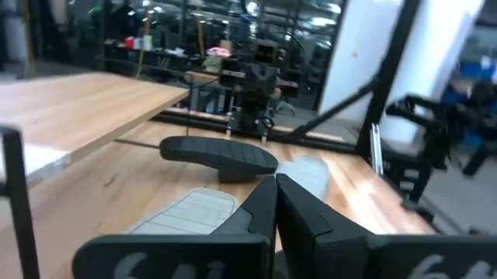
Teleop check: in the wrist view, should I jog up or down to line up with the grey slide at pixel (187, 213), and how far?
A) down 122 millimetres
B) up 122 millimetres
A)
How deep is the grey slide at pixel (187, 213) relative to the fingertips, in the gripper's pointing direction?
A) 291 millimetres
B) 39 millimetres
C) 76 millimetres
D) 148 millimetres
D)
does the gripper need to shift left to line up with the grey slide at pixel (187, 213)
A) No
B) Yes
B)
